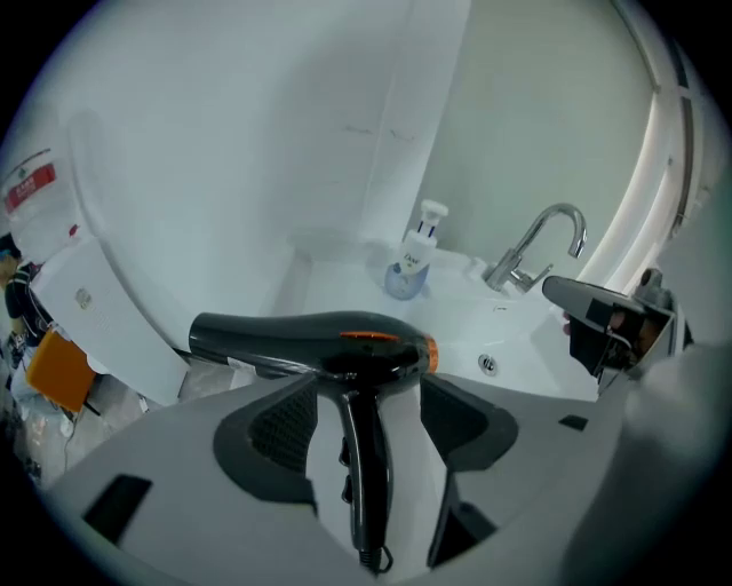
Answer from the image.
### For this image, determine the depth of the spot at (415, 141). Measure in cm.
Maybe 23.2 cm.

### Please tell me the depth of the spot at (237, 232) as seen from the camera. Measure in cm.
30.6 cm from the camera.

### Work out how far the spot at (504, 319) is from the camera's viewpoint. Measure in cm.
Close to 39.3 cm.

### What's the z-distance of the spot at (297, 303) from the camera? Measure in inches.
10.3 in, roughly.

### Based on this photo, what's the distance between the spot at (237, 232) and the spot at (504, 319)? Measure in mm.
~686 mm

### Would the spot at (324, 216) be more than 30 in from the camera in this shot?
no

